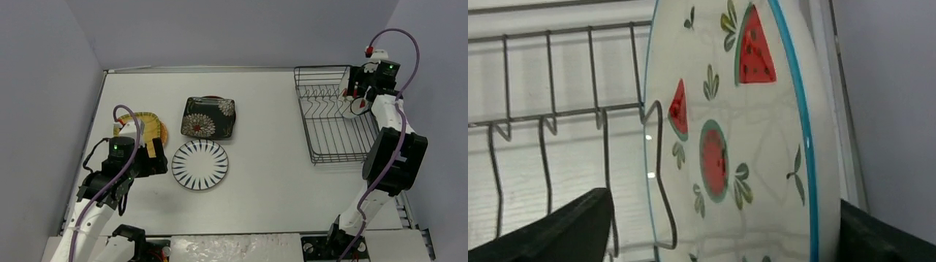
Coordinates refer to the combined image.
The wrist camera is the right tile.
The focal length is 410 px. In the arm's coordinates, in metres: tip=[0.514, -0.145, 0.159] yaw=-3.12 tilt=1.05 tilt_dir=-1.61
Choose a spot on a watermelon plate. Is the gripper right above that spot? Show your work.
Watermelon plate: at (732, 163)
Spot straight below the gripper: (697, 204)
Error right in the picture ≈ 0.013 m
Error up in the picture ≈ 0.016 m
Picture right, in the arm's axes = (cos(yaw), sin(yaw)) = (cos(-3.12), sin(-3.12)) = (-1.000, -0.022)
Picture up, in the arm's axes = (-sin(yaw), cos(yaw)) = (0.022, -1.000)
Move = error right × picture right + error up × picture up = 0.013 × (-1.000, -0.022) + 0.016 × (0.022, -1.000) = (-0.013, -0.016) m
Goal = tip + move = (0.514, -0.145) + (-0.013, -0.016) = (0.501, -0.161) m
Length of the move = √((-0.013)² + (-0.016)²) = 0.021 m
Lined up (within 0.02 m)? 0.021 ≥ 0.02, so no
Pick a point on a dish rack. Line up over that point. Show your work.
Dish rack: at (506, 101)
Spot straight below the gripper: (697, 204)
Error right in the picture ≈ -0.136 m
Error up in the picture ≈ 0.078 m
Picture right, in the arm's axes = (cos(yaw), sin(yaw)) = (cos(-3.12), sin(-3.12)) = (-1.000, -0.022)
Picture up, in the arm's axes = (-sin(yaw), cos(yaw)) = (0.022, -1.000)
Move = error right × picture right + error up × picture up = -0.136 × (-1.000, -0.022) + 0.078 × (0.022, -1.000) = (0.138, -0.075) m
Goal = tip + move = (0.514, -0.145) + (0.138, -0.075) = (0.652, -0.220) m
Length of the move = √(0.138² + (-0.075)²) = 0.157 m
Lined up to begin with (within 0.02 m)? 0.157 ≥ 0.02, so no
